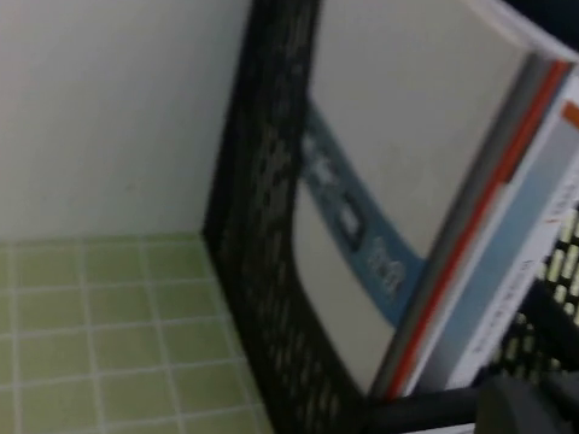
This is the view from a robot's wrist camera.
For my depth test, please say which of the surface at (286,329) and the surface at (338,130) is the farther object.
The surface at (286,329)
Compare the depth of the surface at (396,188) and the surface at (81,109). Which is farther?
The surface at (81,109)
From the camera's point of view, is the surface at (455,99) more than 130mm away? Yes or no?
Yes
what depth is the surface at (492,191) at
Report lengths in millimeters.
286mm
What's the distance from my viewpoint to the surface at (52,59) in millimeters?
481mm
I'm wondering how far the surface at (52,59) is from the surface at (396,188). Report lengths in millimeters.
269mm
